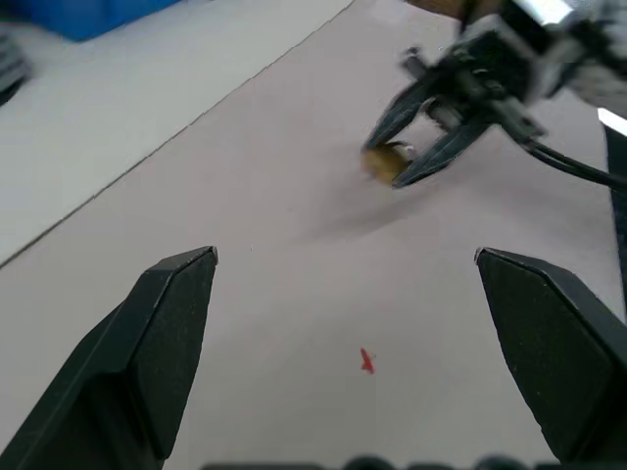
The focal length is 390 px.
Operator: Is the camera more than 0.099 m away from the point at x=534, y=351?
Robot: no
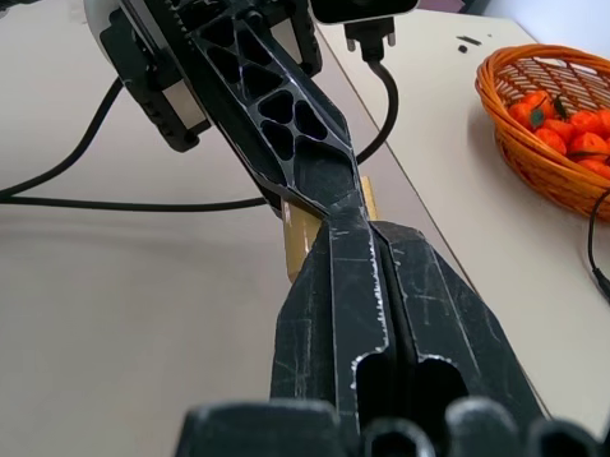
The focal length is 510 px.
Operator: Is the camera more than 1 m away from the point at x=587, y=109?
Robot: no
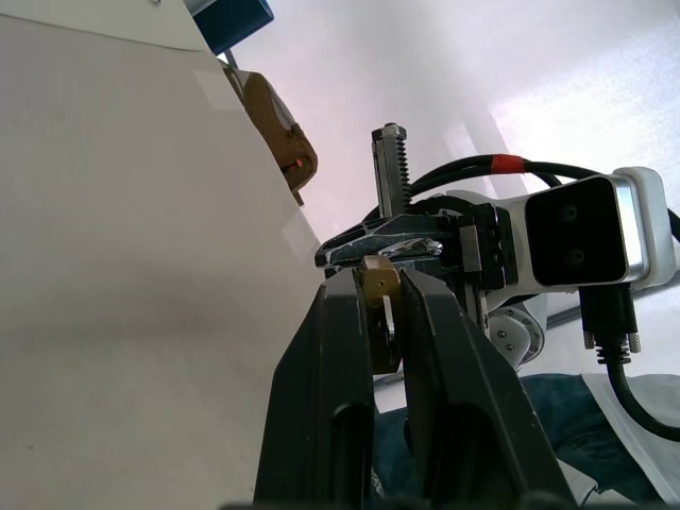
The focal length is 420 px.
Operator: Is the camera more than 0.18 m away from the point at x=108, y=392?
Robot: yes
